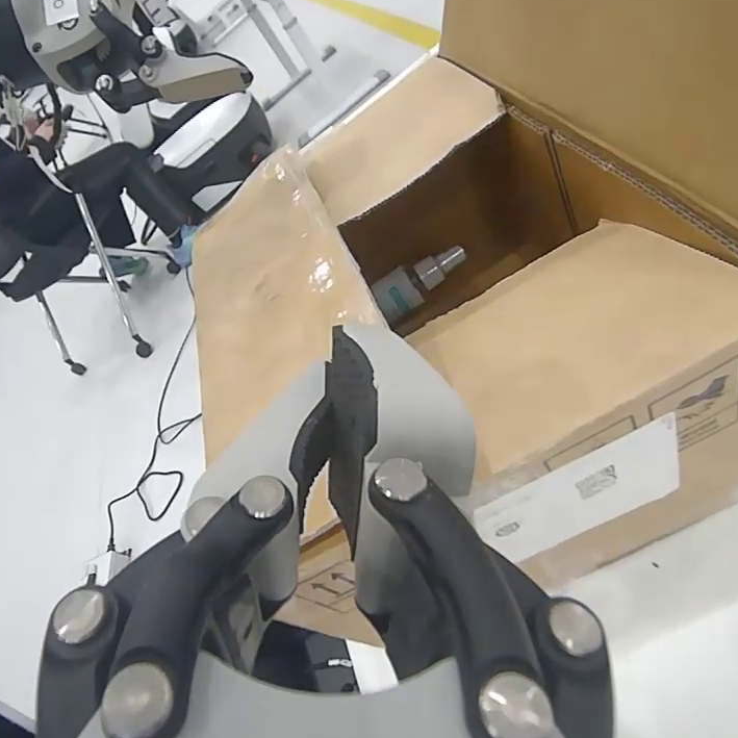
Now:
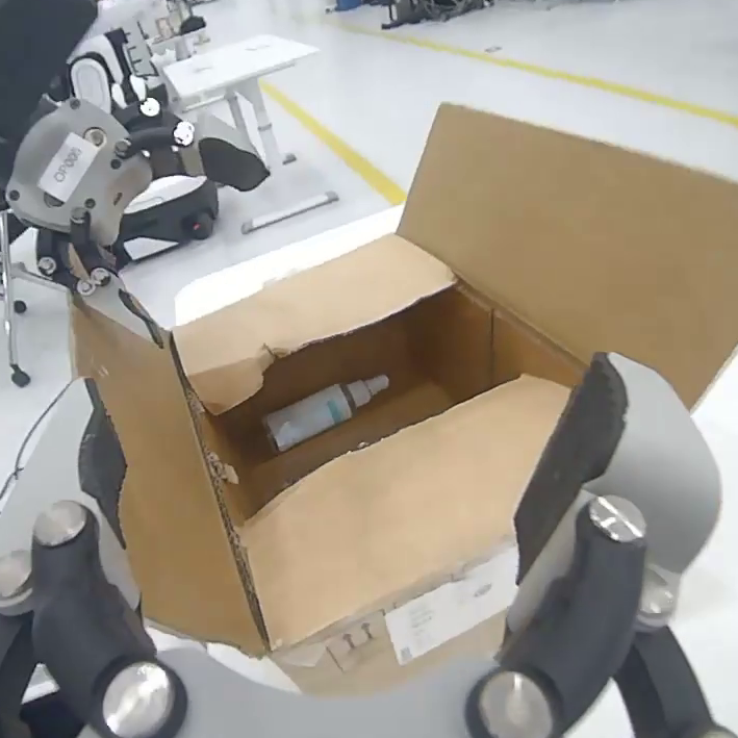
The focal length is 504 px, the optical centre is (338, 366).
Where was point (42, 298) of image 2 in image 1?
[140, 270]
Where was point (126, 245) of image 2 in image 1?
[195, 199]
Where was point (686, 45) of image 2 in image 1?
out of view
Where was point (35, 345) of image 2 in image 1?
[148, 313]
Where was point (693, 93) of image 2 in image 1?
out of view
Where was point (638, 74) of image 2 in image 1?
out of view
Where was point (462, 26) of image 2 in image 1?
out of view
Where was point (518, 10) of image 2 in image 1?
out of view
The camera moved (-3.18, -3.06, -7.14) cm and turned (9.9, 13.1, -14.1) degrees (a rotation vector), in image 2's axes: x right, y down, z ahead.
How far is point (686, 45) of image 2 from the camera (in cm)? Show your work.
Same point in image 1: out of view, so can't triangulate
Depth by eye ~ 277.0 cm
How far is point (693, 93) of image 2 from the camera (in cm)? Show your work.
Same point in image 1: out of view, so can't triangulate
Depth by eye ~ 229.0 cm
